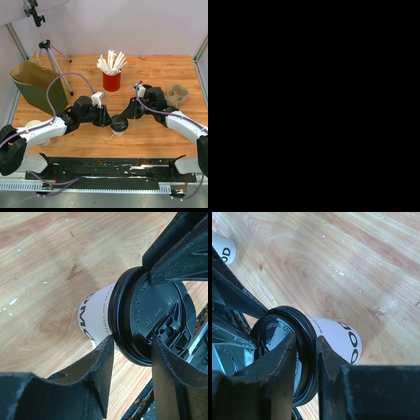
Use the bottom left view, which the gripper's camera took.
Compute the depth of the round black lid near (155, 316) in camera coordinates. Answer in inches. I'd estimate 5.7 inches.
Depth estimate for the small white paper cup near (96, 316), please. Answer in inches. Looks like 6.9 inches.
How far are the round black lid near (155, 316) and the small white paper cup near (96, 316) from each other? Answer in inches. Somewhere around 2.2 inches.
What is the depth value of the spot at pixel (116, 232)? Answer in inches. That's 10.6 inches.
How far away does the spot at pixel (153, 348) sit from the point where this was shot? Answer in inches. Its depth is about 4.6 inches.
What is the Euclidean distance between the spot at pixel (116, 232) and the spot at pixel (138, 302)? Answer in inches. Approximately 6.8 inches.
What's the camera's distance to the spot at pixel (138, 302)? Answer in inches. About 5.4 inches from the camera.
